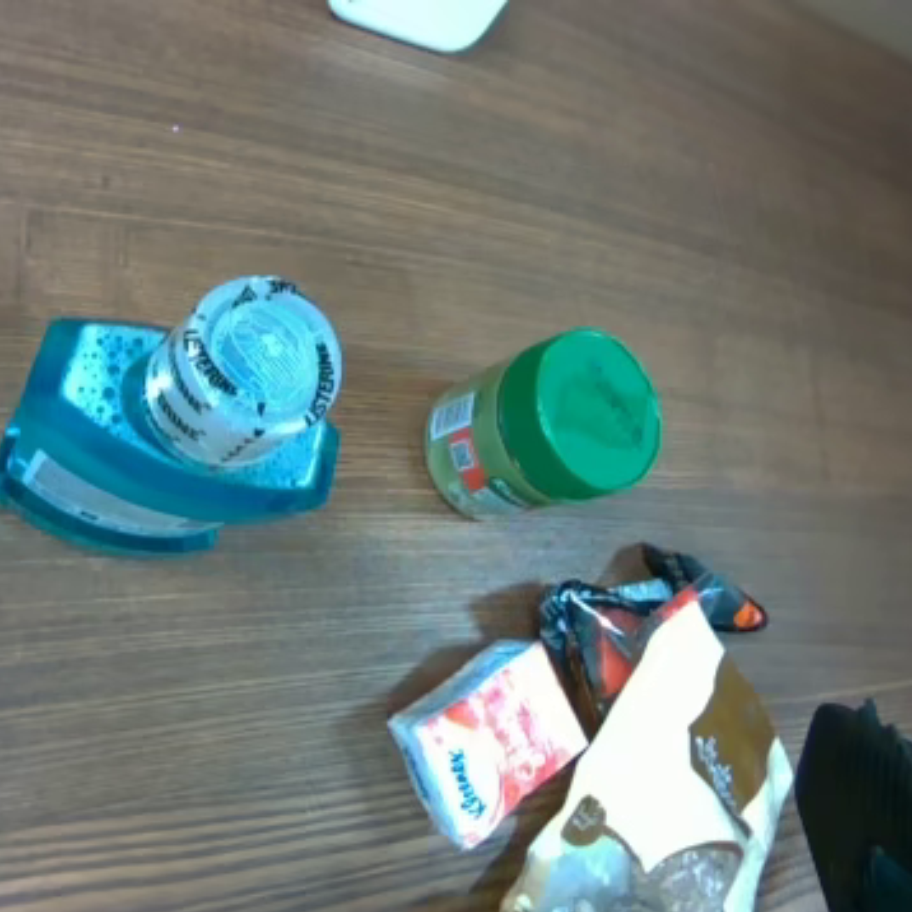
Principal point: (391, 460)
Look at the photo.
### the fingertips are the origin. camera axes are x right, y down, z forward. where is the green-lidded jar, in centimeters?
(6.1, -4.7, 21.3)

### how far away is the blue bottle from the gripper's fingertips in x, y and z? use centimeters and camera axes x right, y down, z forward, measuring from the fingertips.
(-4.3, -3.7, 7.2)

